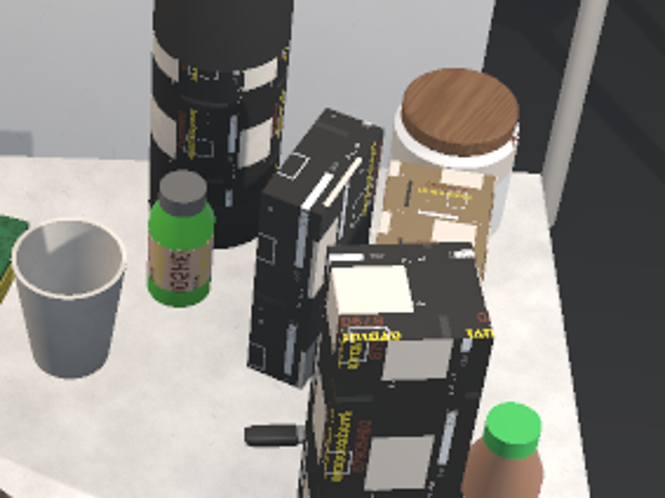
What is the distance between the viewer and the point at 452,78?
131.5 cm

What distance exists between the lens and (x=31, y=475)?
117.5cm

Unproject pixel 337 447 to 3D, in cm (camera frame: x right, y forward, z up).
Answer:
(0.3, 104.5, -10.6)

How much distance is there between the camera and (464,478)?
1091mm

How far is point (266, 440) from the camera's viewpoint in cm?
120.2

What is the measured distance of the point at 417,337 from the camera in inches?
39.05

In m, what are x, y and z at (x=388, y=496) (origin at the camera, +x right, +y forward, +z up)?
(0.031, 1.081, -0.137)

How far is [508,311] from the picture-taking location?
1.309 meters

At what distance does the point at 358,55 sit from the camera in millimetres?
1740

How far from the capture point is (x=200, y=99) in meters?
1.235
